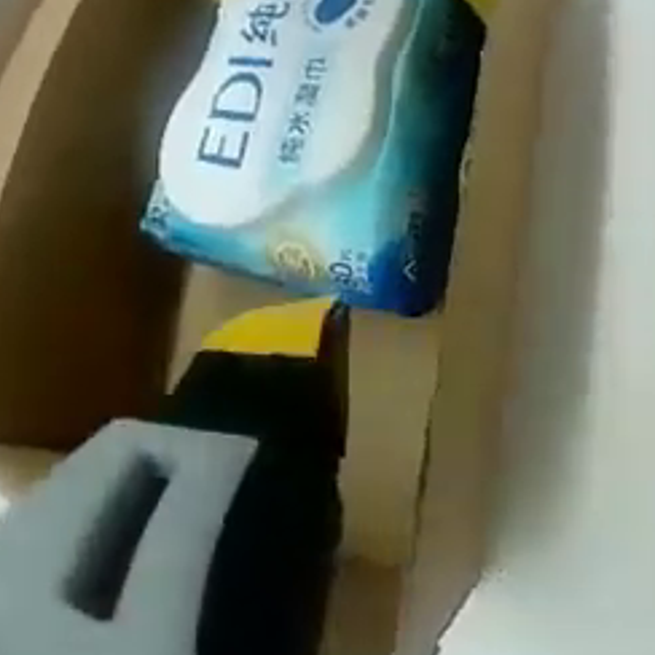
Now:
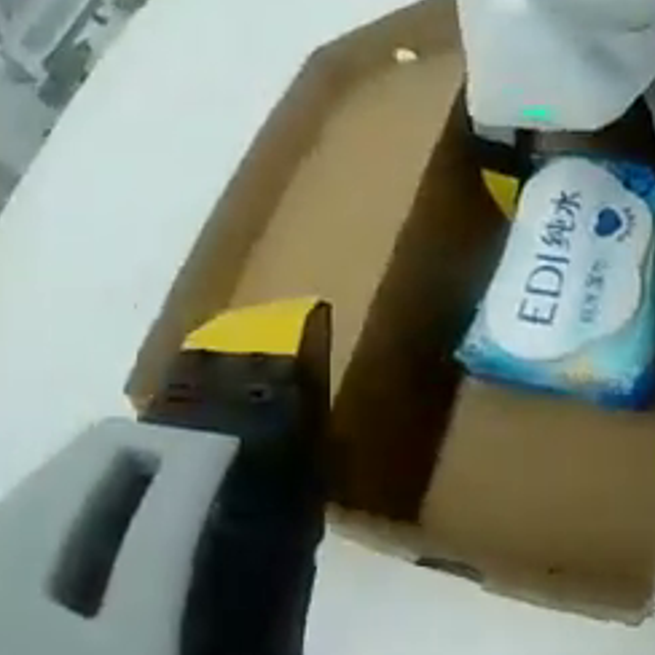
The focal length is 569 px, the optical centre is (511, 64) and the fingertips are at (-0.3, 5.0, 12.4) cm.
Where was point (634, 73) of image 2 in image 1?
out of view
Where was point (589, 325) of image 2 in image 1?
[294, 164]
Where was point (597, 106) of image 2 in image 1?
out of view
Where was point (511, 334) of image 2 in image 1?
[190, 185]
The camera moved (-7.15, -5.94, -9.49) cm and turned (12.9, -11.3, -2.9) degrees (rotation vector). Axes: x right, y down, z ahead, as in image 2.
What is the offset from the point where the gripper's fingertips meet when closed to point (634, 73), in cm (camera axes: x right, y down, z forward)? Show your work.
In image 1: out of view, so can't triangulate
Depth ~ 19.2 cm
Right of the camera = (x - centre x) * depth / focal length = (634 - 511) * 19.2 / 569 = 4.2 cm
Down from the camera = (y - centre y) * depth / focal length = (73 - 64) * 19.2 / 569 = 0.3 cm
Offset = (right, down, depth) - fingertips = (4.2, 0.3, 19.2) - (-0.3, 5.0, 12.4) = (4.5, -4.7, 6.8) cm
Would the fingertips close on that exact spot? no
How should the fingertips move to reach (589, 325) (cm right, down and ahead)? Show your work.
In image 1: (294, 164)
Lens distortion: too large to triangulate
Depth ~ 24.2 cm
Right of the camera ~ 3.6 cm
Down from the camera ~ 12.1 cm
Offset = (right, down, depth) - fingertips = (3.6, 12.1, 24.2) - (-0.3, 5.0, 12.4) = (3.9, 7.1, 11.8) cm
Would the fingertips close on that exact spot? no
